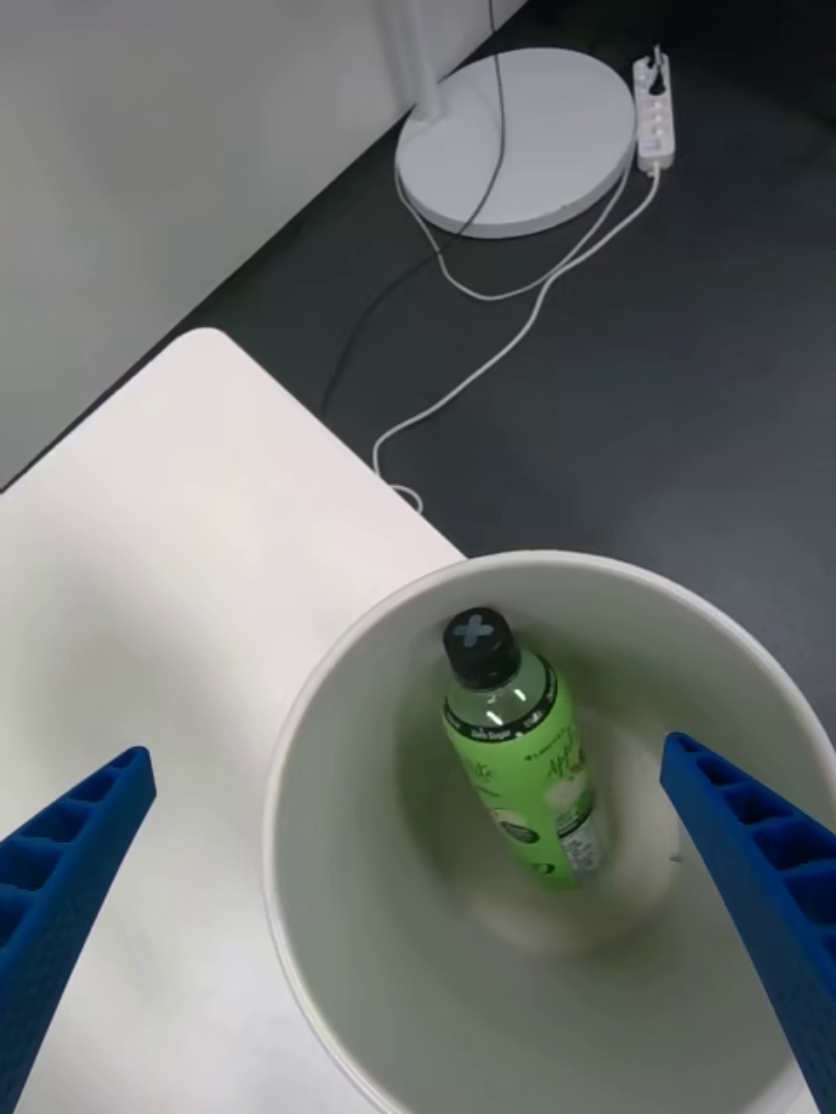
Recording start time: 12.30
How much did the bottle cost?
The photo doesn't show what the bottle cost, so I can't tell.
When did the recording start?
The recording started at 12.30.
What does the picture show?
A green-labelled bottle with a black cap lies in a whitish round container beside a white tabletop, with blue gripper fingers at the edges and a power strip and cables on the dark floor.
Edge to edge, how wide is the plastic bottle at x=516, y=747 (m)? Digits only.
0.059
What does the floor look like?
The floor is dark grey, nearly black, and looks smooth.
